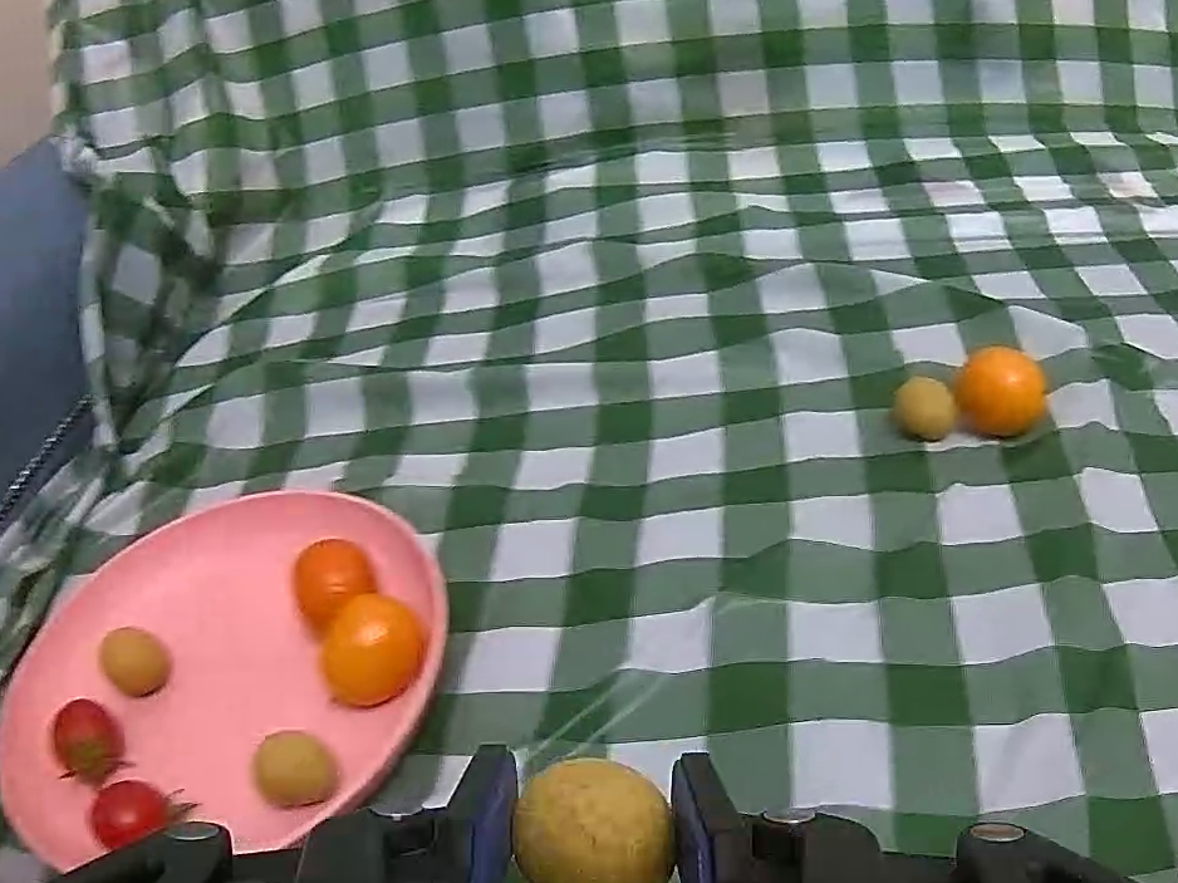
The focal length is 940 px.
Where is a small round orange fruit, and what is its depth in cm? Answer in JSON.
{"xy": [330, 569], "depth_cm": 34.7}
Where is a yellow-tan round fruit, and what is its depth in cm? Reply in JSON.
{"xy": [589, 830], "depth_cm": 12.1}
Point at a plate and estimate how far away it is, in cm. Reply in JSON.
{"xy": [205, 580], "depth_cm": 39.6}
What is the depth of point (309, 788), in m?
0.298
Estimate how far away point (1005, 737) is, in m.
0.272
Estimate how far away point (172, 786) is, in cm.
32.0
